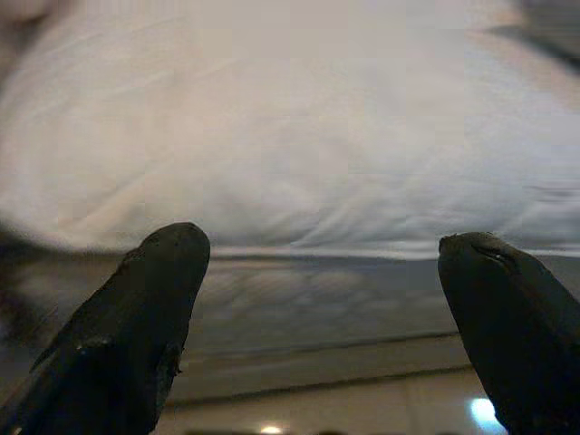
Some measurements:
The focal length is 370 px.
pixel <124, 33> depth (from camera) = 17in
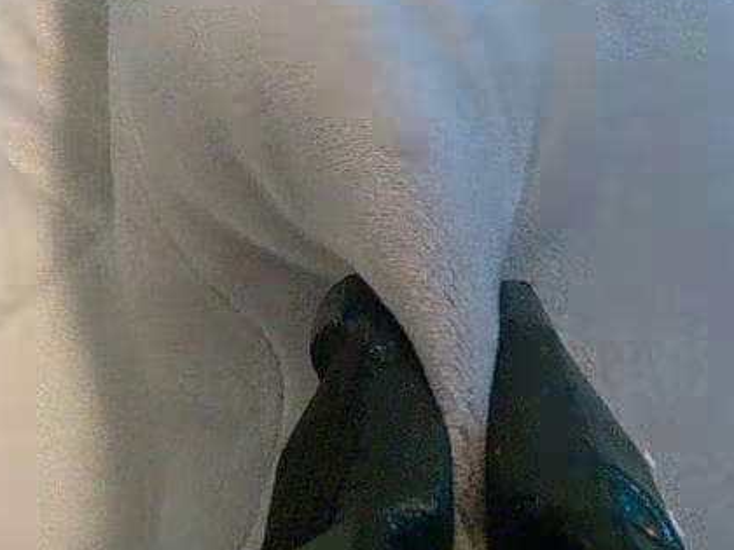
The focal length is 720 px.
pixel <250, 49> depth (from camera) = 4in
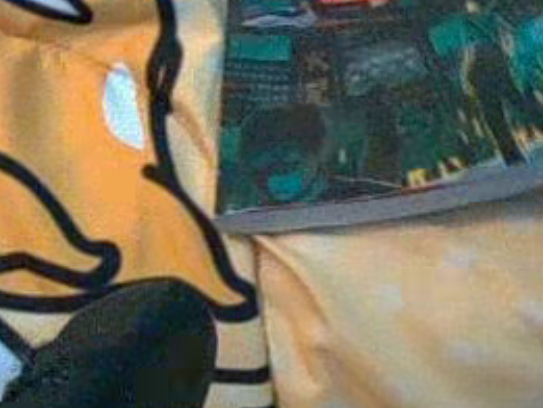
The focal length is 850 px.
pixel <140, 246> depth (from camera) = 11in
